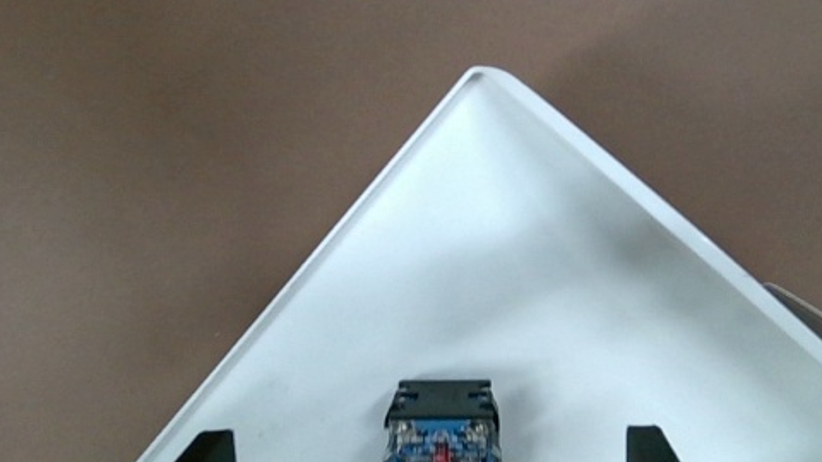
Input: The green-capped button located at [442, 444] is the goal: which vertical direction on screen gets the drawer located at [488, 230] there?
Output: Down.
Input: If we want the gripper closer to the drawer located at [488, 230], do we nudge it right or left?
Output: Right.
Input: Does pushing the gripper 20 millimeters ahead make its fingertips overshoot the drawer located at [488, 230]?
Output: No.
